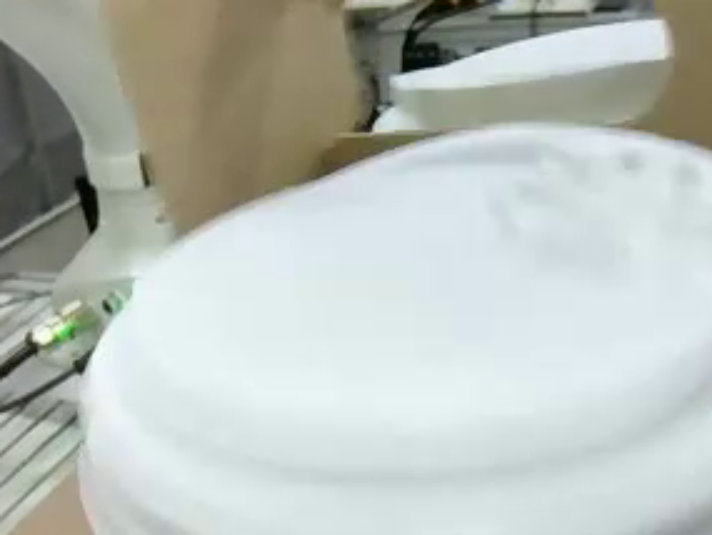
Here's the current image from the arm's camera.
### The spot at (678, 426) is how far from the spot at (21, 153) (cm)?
roughly 420.8 centimeters

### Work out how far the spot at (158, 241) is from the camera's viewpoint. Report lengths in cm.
The depth is 68.0 centimeters.

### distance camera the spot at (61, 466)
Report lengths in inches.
I'd estimate 25.3 inches.

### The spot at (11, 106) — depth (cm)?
384.9 centimeters, roughly.

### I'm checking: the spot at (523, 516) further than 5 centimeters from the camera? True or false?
true

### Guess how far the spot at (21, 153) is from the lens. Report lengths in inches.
I'd estimate 155.1 inches.

